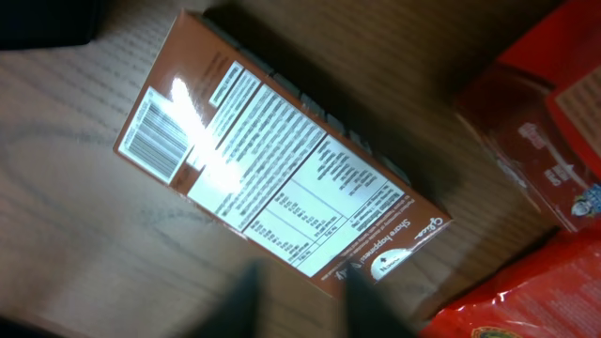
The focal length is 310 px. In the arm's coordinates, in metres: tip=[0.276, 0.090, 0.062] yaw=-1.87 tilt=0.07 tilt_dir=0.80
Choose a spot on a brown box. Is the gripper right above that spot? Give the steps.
Brown box: pixel (223, 136)
Going straight down, the gripper lands at: (304, 198)
Offset right in the image ≈ -0.036 m
Offset up in the image ≈ 0.029 m
Image right, in the arm's axes = (cos(yaw), sin(yaw)) = (cos(-1.87), sin(-1.87)) = (-0.295, -0.956)
Image up, in the arm's axes = (-sin(yaw), cos(yaw)) = (0.956, -0.295)
Move = offset right × image right + offset up × image up = -0.036 × (-0.295, -0.956) + 0.029 × (0.956, -0.295) = (0.038, 0.026) m
New position = tip + move = (0.276, 0.090) + (0.038, 0.026) = (0.314, 0.116) m
Length of the move = √(0.038² + 0.026²) = 0.046 m
Lined up (within 0.02 m)? 0.046 ≥ 0.02, so no
